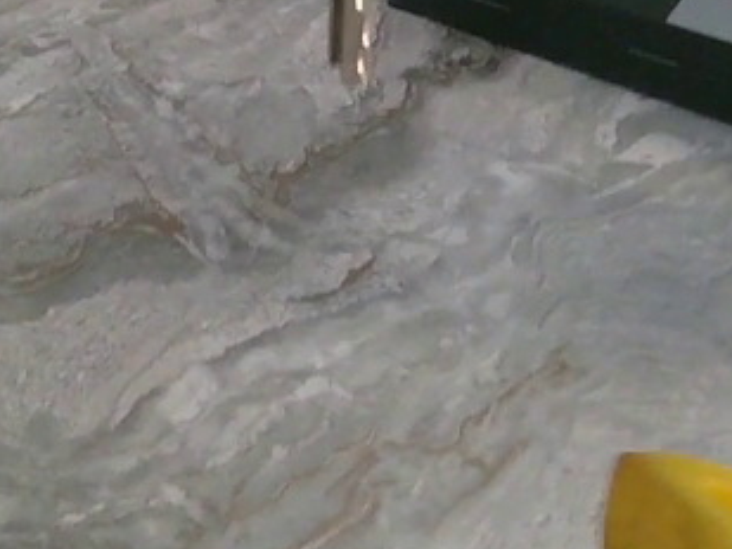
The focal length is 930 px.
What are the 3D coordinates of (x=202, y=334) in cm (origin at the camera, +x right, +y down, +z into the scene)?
(-5.9, 2.2, 33.7)

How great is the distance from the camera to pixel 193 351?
1.087ft

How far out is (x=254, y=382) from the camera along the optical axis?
1.069 feet

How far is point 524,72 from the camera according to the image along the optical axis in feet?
1.525

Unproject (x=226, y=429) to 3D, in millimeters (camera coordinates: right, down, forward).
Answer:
(-47, 51, 311)

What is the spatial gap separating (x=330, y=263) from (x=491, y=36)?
0.559 ft

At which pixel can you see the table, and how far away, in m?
(60, 304), 0.338 m

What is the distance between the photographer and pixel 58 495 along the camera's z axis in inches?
11.34

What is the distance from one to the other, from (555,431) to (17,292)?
19.7 centimetres

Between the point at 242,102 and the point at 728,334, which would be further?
the point at 242,102

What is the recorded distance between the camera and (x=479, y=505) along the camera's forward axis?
30.4 centimetres

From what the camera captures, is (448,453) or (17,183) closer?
(448,453)

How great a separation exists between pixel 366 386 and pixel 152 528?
0.087 metres

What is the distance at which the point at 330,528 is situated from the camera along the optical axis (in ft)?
0.961

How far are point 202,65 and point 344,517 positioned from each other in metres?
0.244

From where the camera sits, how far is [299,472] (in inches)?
12.00

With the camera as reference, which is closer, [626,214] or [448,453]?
[448,453]

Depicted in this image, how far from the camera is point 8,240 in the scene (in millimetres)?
356
